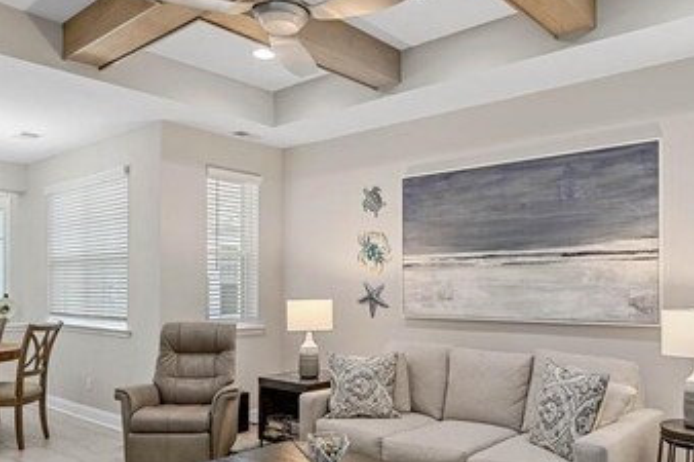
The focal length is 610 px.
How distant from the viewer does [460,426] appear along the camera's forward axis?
12.3ft

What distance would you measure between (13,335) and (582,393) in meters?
6.41

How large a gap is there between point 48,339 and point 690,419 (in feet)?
16.2

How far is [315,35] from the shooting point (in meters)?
3.85

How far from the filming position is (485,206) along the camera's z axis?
14.7 ft

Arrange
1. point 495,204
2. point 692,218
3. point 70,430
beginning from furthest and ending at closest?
point 70,430
point 495,204
point 692,218

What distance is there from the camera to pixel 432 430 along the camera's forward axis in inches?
144

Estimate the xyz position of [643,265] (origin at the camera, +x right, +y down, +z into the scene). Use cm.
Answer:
(185, 22, 368)

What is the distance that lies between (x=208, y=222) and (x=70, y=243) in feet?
5.93

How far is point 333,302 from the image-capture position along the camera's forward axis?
552cm

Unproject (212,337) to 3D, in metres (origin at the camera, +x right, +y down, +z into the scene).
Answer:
(-1.03, 0.84, 4.81)

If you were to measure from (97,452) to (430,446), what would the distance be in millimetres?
2850

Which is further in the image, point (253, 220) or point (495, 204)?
point (253, 220)

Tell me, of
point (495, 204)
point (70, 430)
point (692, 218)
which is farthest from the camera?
point (70, 430)

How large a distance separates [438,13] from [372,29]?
470 mm

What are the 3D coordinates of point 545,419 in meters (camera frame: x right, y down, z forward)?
(1.10, 1.05, 3.26)

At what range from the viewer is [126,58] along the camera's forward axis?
4.33 m

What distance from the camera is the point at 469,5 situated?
367 centimetres

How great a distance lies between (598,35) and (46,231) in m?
5.84

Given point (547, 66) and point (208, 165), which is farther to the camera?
point (208, 165)

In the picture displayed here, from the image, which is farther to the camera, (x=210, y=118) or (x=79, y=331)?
(x=79, y=331)

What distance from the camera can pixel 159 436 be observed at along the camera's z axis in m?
4.14

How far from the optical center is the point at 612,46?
3.46m
